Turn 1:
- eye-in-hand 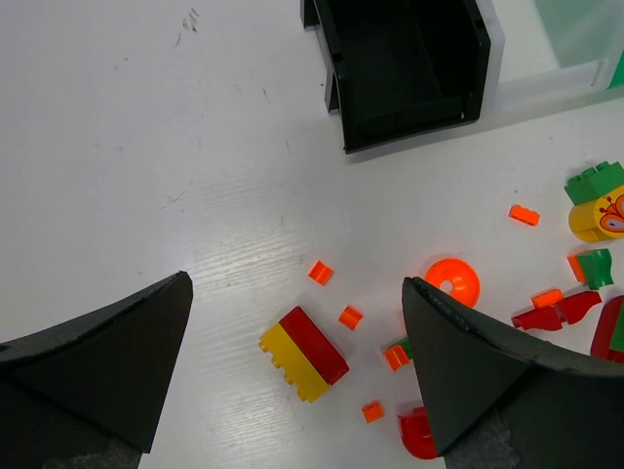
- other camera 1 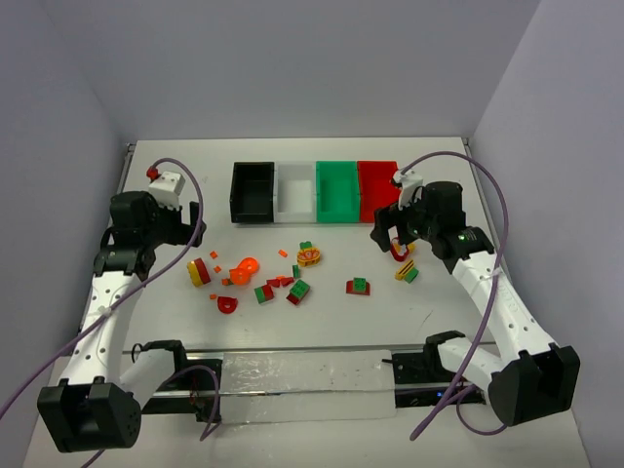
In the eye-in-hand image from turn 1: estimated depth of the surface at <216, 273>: 13.1 inches.
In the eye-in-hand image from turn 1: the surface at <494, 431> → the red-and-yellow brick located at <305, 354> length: 9.0 inches.
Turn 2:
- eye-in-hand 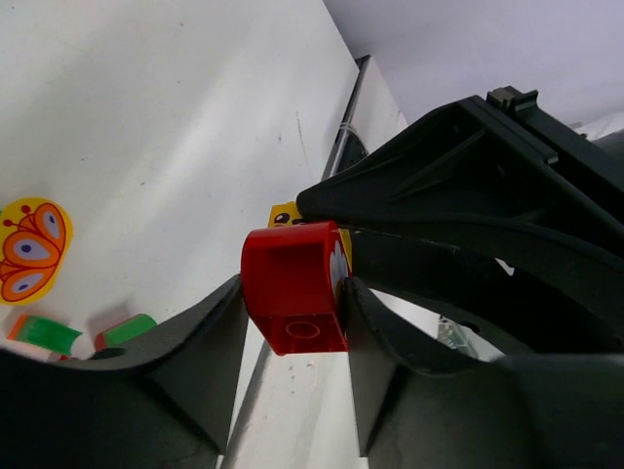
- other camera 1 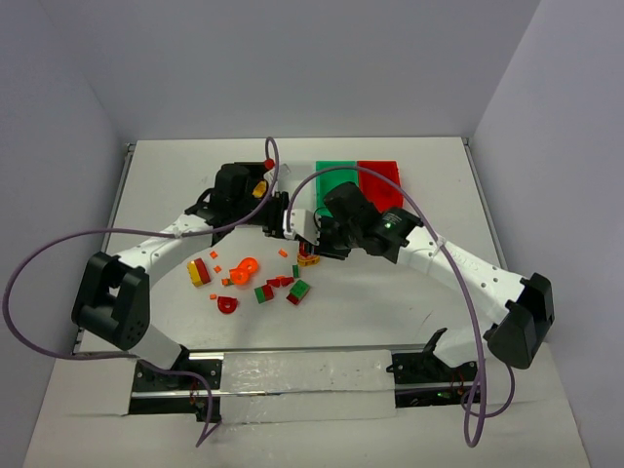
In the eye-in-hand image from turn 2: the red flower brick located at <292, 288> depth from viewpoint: 5.1 inches.
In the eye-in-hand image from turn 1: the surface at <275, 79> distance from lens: 14.2 inches.
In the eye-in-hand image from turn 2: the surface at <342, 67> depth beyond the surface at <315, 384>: 5.5 inches.
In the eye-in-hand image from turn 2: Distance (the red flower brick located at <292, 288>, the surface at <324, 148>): 17.2 inches.
